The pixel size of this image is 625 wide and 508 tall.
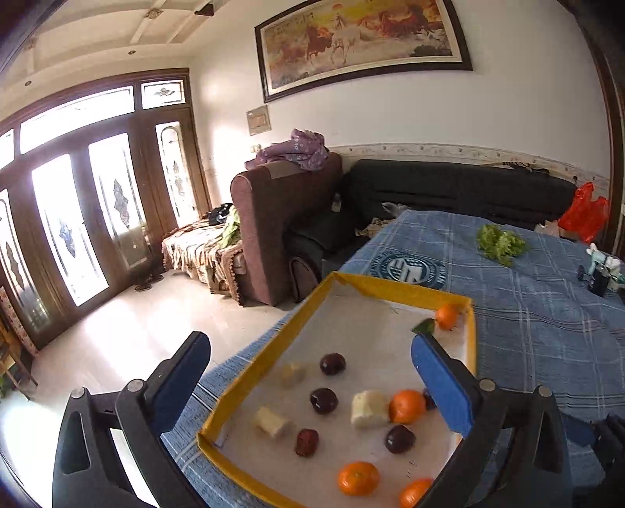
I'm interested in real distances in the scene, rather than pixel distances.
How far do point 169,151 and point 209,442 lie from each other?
10.934ft

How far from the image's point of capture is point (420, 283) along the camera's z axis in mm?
417

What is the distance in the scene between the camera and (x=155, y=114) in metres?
2.135

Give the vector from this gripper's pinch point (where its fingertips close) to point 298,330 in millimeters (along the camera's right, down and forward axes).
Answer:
(-17, 59, 194)

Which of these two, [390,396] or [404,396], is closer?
[404,396]

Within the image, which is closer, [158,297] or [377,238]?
[377,238]

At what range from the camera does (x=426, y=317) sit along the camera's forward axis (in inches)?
12.96

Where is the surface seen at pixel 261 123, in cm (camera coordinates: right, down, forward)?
(-52.6, -147.2, 219.8)

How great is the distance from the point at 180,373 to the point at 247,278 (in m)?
1.620

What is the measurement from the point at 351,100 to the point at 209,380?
6.750ft

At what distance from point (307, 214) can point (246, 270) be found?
22.25 inches

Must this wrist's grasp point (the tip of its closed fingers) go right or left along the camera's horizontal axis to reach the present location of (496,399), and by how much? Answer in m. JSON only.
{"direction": "right", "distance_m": 0.061}

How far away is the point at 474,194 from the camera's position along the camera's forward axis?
4.011 ft

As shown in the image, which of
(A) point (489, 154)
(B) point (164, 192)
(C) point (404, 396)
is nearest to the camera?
(C) point (404, 396)

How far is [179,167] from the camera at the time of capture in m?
2.698

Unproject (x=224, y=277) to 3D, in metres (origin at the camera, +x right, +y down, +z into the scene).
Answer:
(-0.654, 0.107, 1.737)

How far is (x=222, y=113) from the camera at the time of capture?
239.4cm

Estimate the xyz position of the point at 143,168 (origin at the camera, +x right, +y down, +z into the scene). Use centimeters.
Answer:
(-203.2, -114.3, 222.4)

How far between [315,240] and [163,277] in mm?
1981

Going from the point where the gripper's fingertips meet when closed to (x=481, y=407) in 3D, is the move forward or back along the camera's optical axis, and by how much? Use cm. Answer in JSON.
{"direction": "back", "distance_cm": 8.0}

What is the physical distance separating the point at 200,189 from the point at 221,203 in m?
0.388

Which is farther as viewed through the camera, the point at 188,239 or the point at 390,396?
the point at 188,239

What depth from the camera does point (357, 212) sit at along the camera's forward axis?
66.02 inches

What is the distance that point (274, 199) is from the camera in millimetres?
1376

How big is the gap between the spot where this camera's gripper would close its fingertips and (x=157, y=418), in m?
0.093

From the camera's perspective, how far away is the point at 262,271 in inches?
59.37

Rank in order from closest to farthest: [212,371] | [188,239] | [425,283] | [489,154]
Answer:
[212,371] < [425,283] < [489,154] < [188,239]
